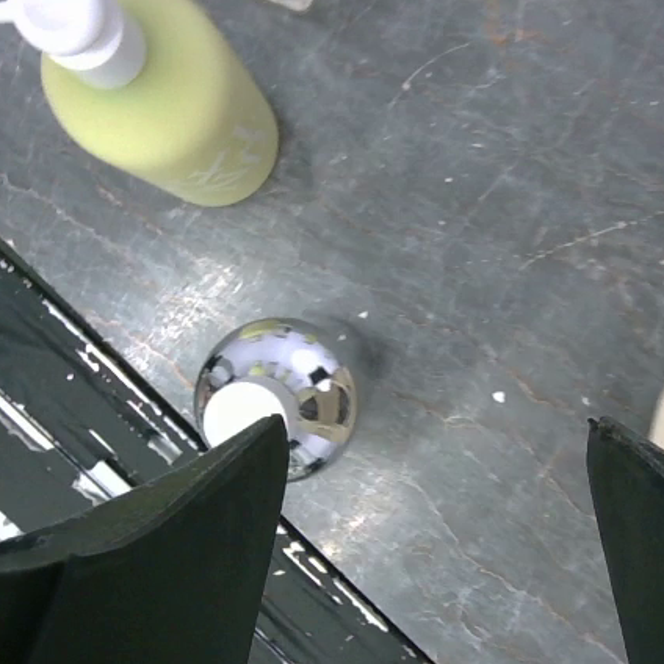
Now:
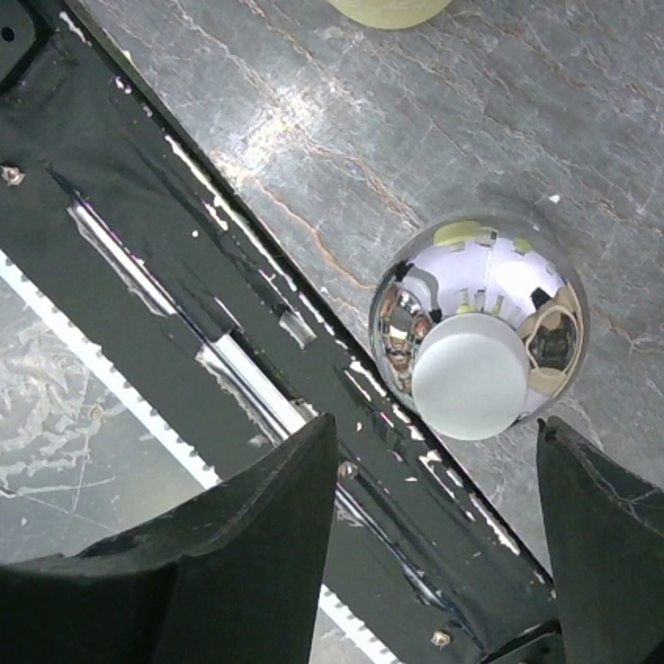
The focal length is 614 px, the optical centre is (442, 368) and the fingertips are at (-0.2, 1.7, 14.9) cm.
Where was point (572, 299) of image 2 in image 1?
[346, 376]
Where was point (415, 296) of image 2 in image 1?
[219, 379]
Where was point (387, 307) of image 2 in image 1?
[204, 396]
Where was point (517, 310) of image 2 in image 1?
[299, 381]
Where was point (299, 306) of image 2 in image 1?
[165, 427]
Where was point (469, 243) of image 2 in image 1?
[266, 335]
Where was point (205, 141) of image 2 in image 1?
[78, 302]
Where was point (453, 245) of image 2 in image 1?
[253, 337]
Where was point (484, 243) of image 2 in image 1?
[279, 335]
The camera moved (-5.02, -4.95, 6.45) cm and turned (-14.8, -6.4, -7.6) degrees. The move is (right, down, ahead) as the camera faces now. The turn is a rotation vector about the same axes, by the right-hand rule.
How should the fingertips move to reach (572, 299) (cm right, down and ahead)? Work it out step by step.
Same point in image 1: (346, 376)
Lens distortion: small
Without the rotation = (346, 376) rotated by (14.8, 6.4, 7.6) degrees = (424, 207)
Parallax in x = 424 − 572 = -148 px
Pixels from centre = 424 − 442 = -18 px
Depth = (focal length × move right − pixels from centre × move ahead) ÷ parallax = (614 × (-5.02) − (-18) × 6.45) ÷ (-148) = (-3082.28 − (-116.1)) ÷ (-148) = -2966.18 ÷ (-148) = 20.0 cm
Right of the camera = (x − centre x) × depth ÷ focal length = (572 − 442) × 20.0 ÷ 614 = 4.2 cm
Down from the camera = (y − centre y) × depth ÷ focal length = (299 − 368) × 20.0 ÷ 614 = -2.2 cm
From the fingertips = (right, down, depth) − fingertips = (4.2, -2.2, 20.0) − (-0.2, 1.7, 14.9) = (4.4, -3.9, 5.1) cm
Would the fingertips close on that exact spot? no
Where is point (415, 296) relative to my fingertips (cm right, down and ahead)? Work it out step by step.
Same point in image 1: (219, 379)
Lens distortion: small
Without the rotation = (219, 379) rotated by (14.8, 6.4, 7.6) degrees = (299, 195)
Parallax in x = 299 − 415 = -116 px
Pixels from centre = 299 − 442 = -143 px
Depth = (focal length × move right − pixels from centre × move ahead) ÷ parallax = (614 × (-5.02) − (-143) × 6.45) ÷ (-116) = (-3082.28 − (-922.35)) ÷ (-116) = -2159.93 ÷ (-116) = 18.6 cm
Right of the camera = (x − centre x) × depth ÷ focal length = (415 − 442) × 18.6 ÷ 614 = -0.8 cm
Down from the camera = (y − centre y) × depth ÷ focal length = (296 − 368) × 18.6 ÷ 614 = -2.2 cm
From the fingertips = (right, down, depth) − fingertips = (-0.8, -2.2, 18.6) − (-0.2, 1.7, 14.9) = (-0.6, -3.9, 3.7) cm
Would the fingertips close on that exact spot? no
